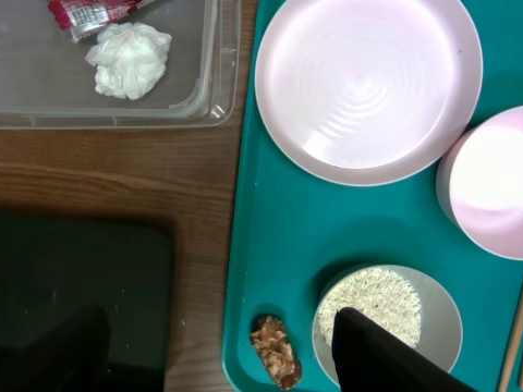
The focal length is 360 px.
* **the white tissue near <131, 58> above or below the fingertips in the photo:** above
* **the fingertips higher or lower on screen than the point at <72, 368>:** higher
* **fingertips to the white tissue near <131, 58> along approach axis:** 9.9 inches
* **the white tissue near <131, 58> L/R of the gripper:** left
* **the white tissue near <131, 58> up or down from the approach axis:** up
